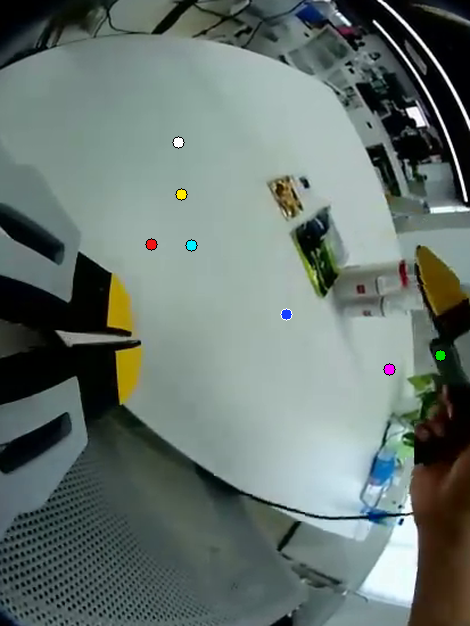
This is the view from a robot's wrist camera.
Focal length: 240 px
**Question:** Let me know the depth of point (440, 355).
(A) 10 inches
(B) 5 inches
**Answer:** (B) 5 inches

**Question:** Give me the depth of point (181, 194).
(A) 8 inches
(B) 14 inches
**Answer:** (A) 8 inches

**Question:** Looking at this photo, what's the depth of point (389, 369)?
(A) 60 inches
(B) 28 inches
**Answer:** (B) 28 inches

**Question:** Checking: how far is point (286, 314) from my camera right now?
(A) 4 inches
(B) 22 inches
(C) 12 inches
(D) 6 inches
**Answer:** (C) 12 inches

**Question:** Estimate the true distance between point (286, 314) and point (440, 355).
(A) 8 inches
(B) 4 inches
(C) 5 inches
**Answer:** (A) 8 inches

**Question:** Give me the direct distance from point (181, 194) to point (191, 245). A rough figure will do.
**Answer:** 2 inches.

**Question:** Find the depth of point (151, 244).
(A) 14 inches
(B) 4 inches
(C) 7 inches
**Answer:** (C) 7 inches

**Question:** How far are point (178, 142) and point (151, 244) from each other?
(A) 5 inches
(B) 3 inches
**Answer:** (A) 5 inches

